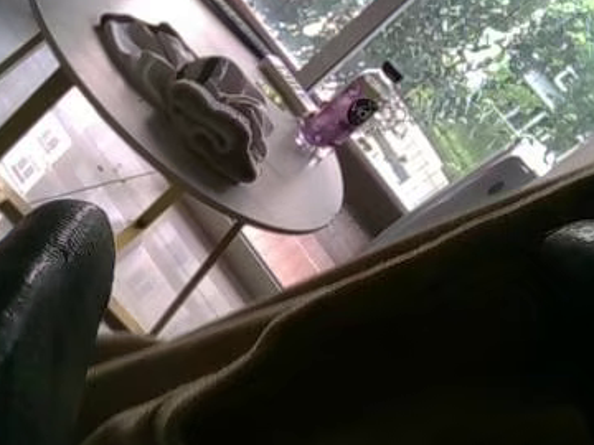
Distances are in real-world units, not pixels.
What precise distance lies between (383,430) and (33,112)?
0.849 meters

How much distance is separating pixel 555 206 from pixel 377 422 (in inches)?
1.64

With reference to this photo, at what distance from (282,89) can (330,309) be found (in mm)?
1051

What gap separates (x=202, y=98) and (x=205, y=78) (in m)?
0.051

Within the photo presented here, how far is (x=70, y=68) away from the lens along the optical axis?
67.2 cm

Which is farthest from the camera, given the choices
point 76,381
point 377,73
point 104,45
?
point 377,73

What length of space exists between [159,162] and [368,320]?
64.9 centimetres

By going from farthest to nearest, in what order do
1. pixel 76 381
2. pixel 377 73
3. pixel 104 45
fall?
pixel 377 73
pixel 104 45
pixel 76 381

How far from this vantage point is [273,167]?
934 millimetres

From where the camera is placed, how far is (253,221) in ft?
2.674

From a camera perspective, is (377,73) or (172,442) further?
(377,73)

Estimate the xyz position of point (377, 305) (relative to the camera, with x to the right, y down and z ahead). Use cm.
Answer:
(1.1, 1.2, 9.6)

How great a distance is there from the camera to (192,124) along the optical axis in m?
0.766

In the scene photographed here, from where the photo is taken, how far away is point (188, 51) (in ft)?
2.793

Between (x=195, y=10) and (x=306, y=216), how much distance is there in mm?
376

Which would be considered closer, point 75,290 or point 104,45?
point 75,290

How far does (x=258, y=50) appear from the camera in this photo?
113.8cm

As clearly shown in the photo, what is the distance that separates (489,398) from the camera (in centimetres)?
9.7

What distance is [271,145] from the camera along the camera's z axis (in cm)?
97.1

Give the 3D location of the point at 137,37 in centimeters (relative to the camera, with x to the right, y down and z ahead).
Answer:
(-19.4, -22.6, 78.3)

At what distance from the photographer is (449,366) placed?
0.097 metres

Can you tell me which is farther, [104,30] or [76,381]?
[104,30]

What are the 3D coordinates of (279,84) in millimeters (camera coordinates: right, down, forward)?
(-31, -236, 1120)
